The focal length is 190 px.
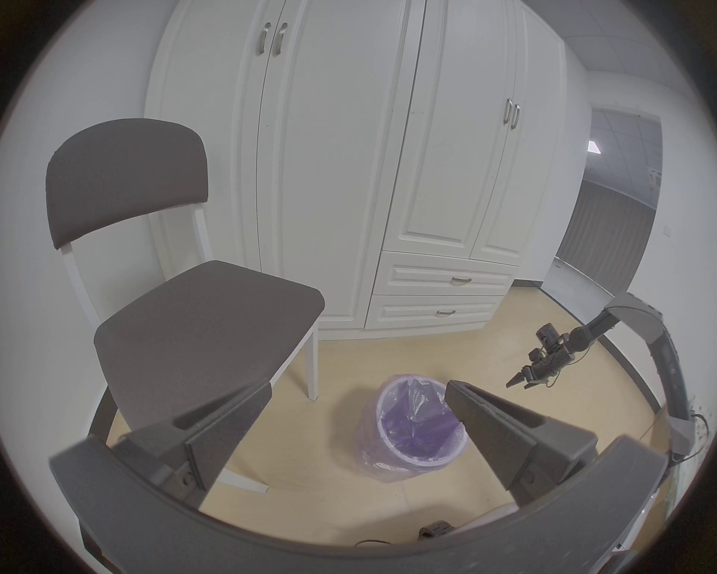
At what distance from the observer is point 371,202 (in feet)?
1.83

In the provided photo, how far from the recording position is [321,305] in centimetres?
38.2

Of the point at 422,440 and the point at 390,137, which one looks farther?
the point at 390,137

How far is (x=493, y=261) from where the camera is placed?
2.553 ft

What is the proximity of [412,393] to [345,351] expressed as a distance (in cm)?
41.7

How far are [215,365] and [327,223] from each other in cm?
47.5

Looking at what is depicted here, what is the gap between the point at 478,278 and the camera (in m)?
0.82

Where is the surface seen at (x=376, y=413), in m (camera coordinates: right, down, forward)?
(0.041, 0.282, 0.386)

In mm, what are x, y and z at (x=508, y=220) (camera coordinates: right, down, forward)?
(650, -289, 677)

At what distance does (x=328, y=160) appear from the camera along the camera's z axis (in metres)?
0.47

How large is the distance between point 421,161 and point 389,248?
298 mm

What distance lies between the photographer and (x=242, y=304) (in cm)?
32.8

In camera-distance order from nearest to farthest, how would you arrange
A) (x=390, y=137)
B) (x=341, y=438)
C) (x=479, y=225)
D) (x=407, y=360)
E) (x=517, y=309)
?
(x=390, y=137) → (x=341, y=438) → (x=479, y=225) → (x=407, y=360) → (x=517, y=309)

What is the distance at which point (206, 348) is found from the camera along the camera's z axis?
23.2 centimetres

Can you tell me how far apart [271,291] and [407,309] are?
60.3 centimetres

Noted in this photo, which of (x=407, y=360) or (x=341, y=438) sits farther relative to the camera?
(x=407, y=360)

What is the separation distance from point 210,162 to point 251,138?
136mm

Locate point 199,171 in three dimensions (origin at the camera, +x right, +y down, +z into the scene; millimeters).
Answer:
(-384, -283, 342)

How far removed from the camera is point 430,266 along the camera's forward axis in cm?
72.8

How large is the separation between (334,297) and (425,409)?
0.47 meters

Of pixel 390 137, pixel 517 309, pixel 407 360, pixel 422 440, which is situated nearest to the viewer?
pixel 422 440

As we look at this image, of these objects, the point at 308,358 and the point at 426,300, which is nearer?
the point at 308,358

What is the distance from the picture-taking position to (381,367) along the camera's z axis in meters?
0.77
